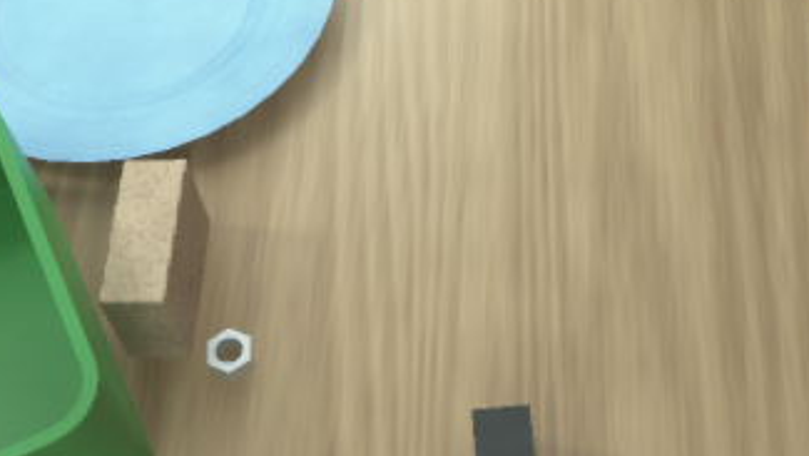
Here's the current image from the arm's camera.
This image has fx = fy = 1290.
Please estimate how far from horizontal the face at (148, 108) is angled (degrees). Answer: 17
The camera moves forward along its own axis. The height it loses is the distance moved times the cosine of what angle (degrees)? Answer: 32
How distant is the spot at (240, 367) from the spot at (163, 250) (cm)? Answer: 6
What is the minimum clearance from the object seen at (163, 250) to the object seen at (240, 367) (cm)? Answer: 1
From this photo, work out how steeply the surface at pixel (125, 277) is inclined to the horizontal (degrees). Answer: 0
